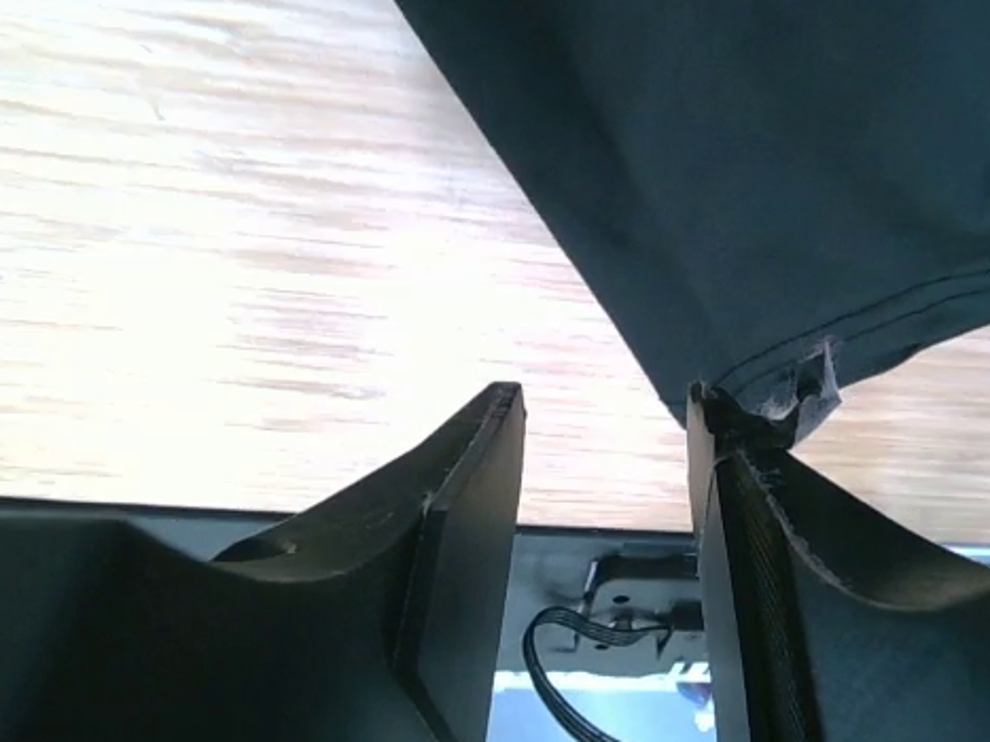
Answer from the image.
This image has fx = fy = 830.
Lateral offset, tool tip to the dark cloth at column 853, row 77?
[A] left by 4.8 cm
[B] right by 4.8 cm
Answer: [B] right by 4.8 cm
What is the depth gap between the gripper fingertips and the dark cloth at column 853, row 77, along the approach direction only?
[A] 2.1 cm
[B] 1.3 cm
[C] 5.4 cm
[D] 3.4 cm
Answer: [C] 5.4 cm
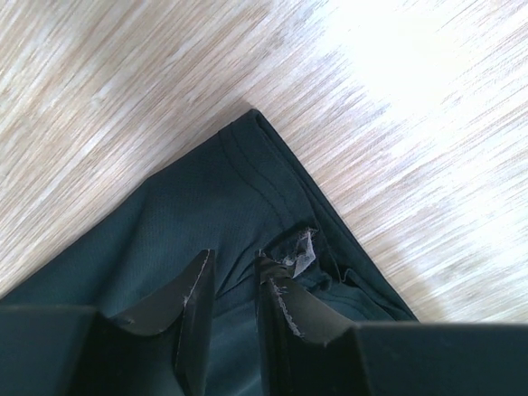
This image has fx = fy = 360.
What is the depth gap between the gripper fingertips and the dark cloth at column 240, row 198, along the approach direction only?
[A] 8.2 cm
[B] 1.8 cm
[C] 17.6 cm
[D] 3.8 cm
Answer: [D] 3.8 cm
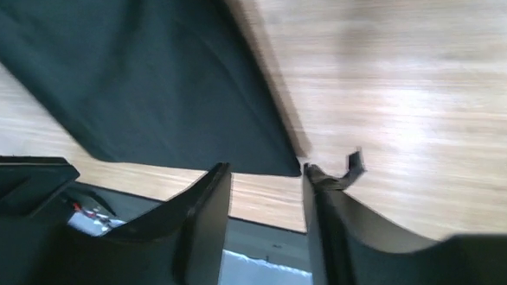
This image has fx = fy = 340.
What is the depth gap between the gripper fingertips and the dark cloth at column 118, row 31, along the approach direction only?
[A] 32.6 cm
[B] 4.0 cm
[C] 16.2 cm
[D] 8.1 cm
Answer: [D] 8.1 cm
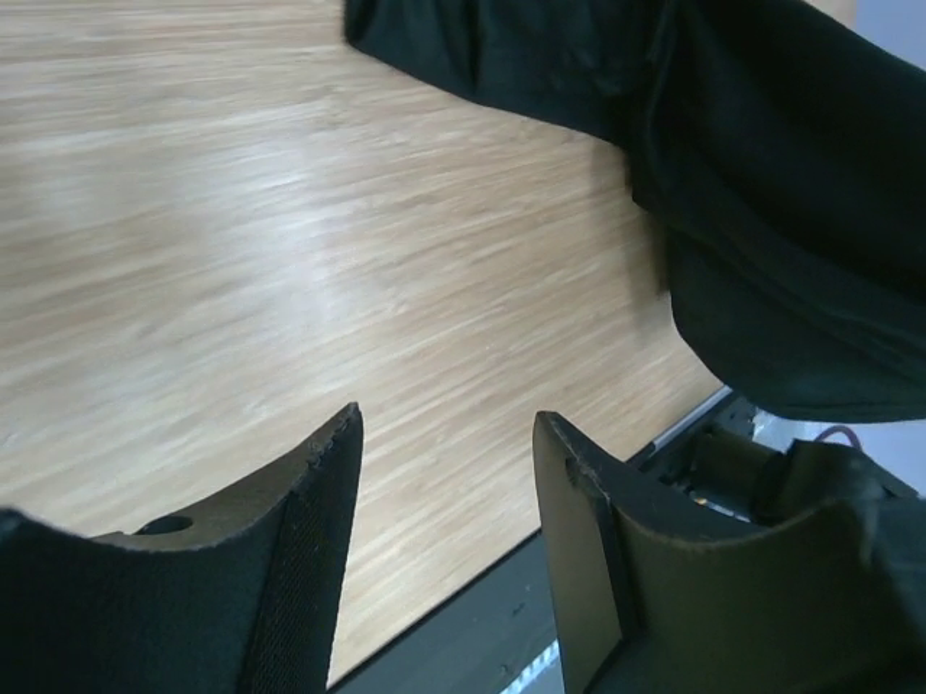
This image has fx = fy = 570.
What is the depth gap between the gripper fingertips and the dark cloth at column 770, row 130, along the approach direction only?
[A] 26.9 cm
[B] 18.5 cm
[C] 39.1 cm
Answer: [B] 18.5 cm
